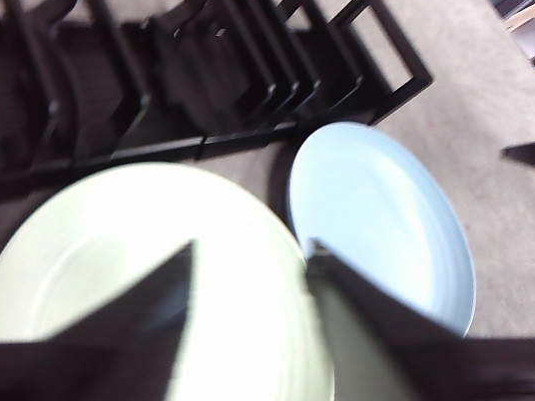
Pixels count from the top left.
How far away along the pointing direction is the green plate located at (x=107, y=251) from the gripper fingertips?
11.3 centimeters
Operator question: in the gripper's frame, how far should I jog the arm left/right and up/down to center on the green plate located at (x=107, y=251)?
left by 8.4 centimeters / down by 6.9 centimeters
